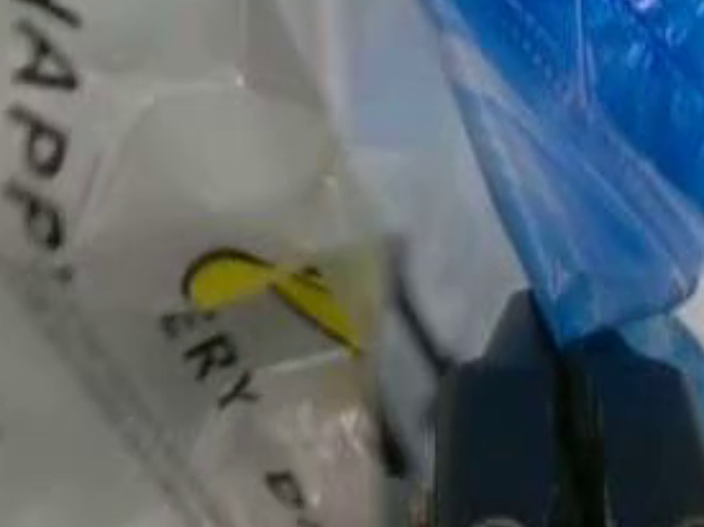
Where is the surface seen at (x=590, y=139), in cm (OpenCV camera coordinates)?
(3.4, -1.3, 11.7)

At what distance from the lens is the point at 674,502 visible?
0.302 feet

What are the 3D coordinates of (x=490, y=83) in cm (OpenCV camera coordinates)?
(2.0, -1.9, 11.8)

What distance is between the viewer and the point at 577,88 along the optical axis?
0.382 ft

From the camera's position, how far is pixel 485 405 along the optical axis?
0.363 ft

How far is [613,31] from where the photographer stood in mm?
116

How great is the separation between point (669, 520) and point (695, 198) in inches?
1.69

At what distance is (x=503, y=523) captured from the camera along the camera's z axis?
89 mm

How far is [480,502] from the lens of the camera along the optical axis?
0.10m

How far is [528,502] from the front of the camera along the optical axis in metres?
0.10

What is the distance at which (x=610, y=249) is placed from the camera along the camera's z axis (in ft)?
0.39

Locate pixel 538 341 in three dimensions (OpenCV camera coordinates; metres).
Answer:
(0.029, 0.009, 0.123)

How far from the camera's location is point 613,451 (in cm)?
10.0

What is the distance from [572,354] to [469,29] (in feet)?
0.12
